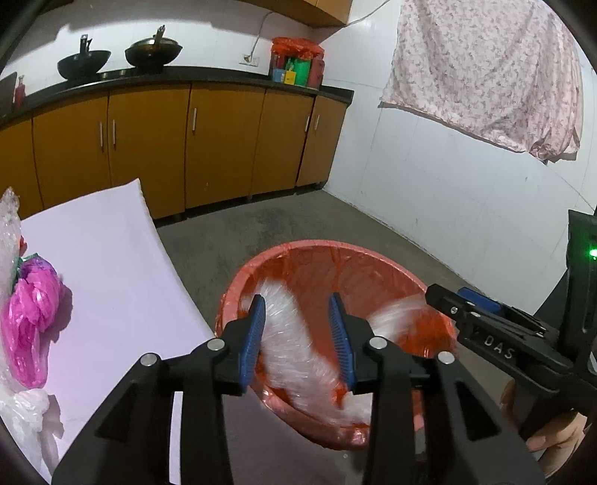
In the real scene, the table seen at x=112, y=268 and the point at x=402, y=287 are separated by 387 mm, point to point.
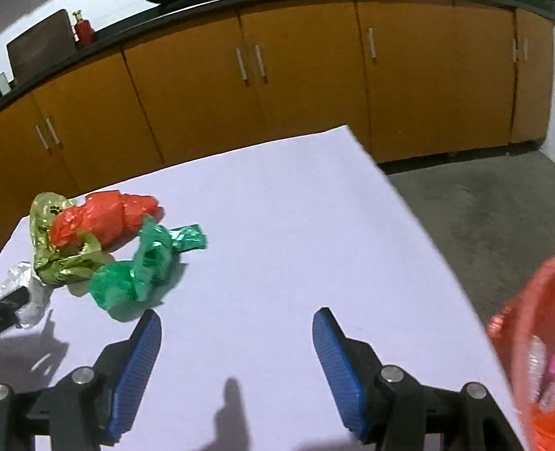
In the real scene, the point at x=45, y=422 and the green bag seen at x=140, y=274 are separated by 184 mm, point to point.
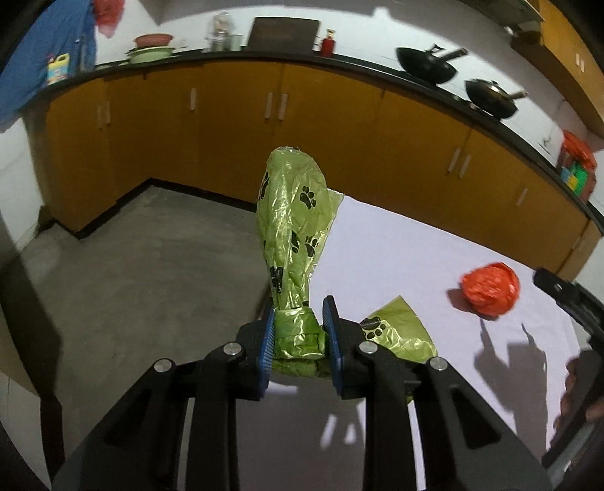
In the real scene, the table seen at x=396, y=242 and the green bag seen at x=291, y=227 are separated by 208 mm, point to point.
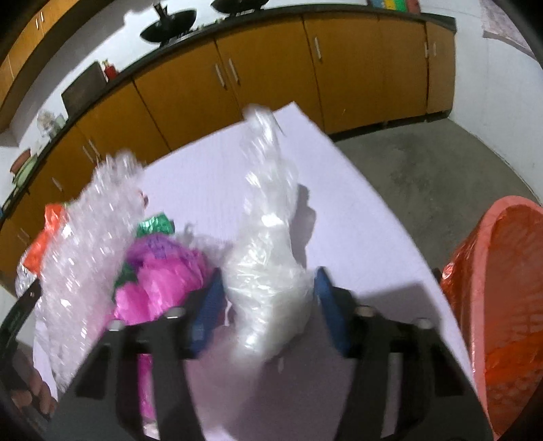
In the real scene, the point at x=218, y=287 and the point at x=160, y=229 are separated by 129 mm, point to point.
